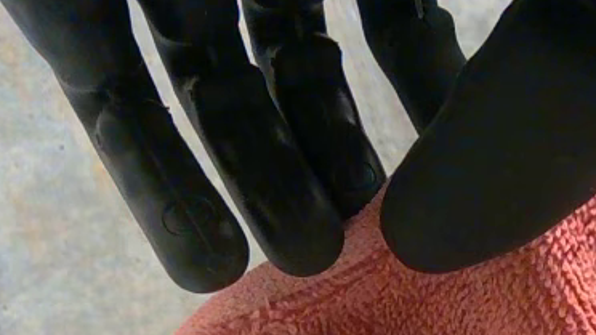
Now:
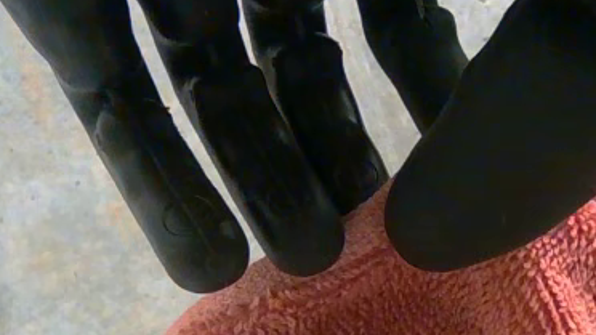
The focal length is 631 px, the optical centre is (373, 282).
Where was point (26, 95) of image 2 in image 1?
[2, 57]
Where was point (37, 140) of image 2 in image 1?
[17, 104]
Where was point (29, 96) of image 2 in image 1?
[6, 58]
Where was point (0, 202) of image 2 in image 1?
out of view
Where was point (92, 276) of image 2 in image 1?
[81, 243]
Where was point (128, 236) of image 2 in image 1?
[117, 200]
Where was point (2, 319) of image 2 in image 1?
out of view
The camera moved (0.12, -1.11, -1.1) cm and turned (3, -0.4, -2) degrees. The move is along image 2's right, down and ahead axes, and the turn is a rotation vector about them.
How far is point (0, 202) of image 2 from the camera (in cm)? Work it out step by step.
In image 1: out of view, so can't triangulate
Depth ≈ 65.9 cm
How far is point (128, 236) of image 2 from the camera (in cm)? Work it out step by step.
In image 1: (117, 200)
Lens distortion: small
Corrected for the turn = (117, 200) rotated by (-3, 0.4, 2) degrees = (126, 225)
Disparity in y = 225 − 236 = -11 px
Pixels from centre = 225 − 282 = -57 px
Depth = (focal length × move down − pixels from centre × move ahead) / disparity = (631 × (-1.11) − (-57) × (-1.1)) / (-11) = (-700.41 − 62.7) / (-11) = -763.11 / (-11) = 69.4 cm
